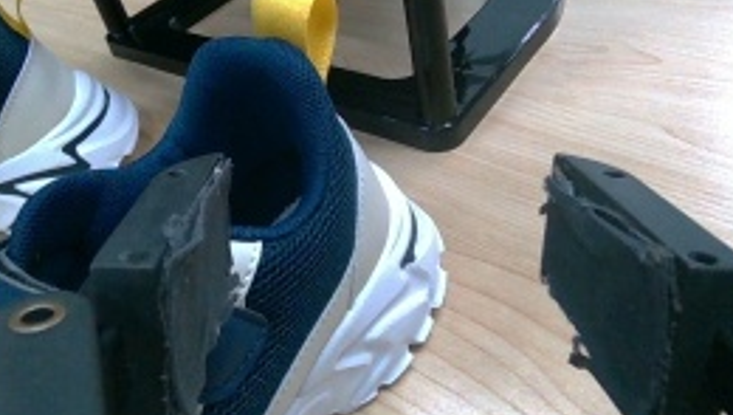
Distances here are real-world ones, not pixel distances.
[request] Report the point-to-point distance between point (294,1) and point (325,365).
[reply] 4.0 inches
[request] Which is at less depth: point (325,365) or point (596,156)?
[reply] point (325,365)
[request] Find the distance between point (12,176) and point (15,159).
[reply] 0.3 inches
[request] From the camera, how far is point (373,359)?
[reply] 7.5 inches
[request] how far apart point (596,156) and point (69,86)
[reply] 9.5 inches
